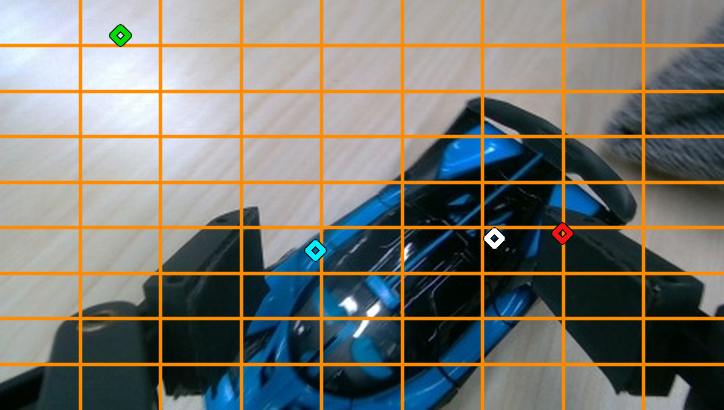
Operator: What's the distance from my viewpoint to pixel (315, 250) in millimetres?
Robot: 118
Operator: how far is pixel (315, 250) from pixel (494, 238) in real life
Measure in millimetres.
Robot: 55
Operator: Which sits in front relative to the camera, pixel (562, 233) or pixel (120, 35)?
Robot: pixel (562, 233)
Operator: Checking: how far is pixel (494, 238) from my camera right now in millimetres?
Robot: 108
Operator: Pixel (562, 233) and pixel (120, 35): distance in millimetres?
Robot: 254
